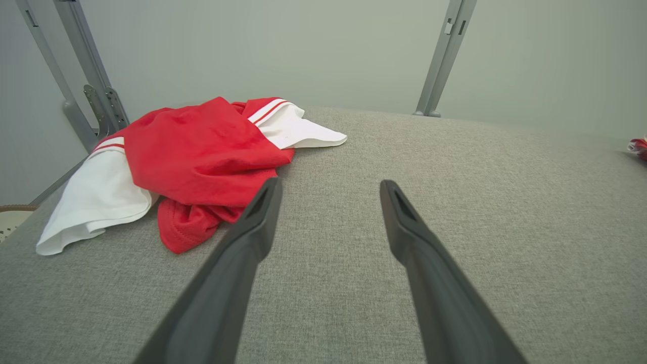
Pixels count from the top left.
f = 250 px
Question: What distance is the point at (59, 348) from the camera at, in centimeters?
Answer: The camera is 14.4 centimeters from the point at (59, 348).

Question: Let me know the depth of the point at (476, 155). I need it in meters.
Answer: Maybe 0.330 meters.

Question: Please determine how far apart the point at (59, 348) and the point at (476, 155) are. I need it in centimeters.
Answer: 44.5 centimeters

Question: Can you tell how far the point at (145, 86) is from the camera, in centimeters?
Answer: It's 71.8 centimeters away.

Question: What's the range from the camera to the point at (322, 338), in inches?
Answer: Close to 6.4 inches.

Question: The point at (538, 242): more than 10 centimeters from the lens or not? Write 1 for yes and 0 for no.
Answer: 1

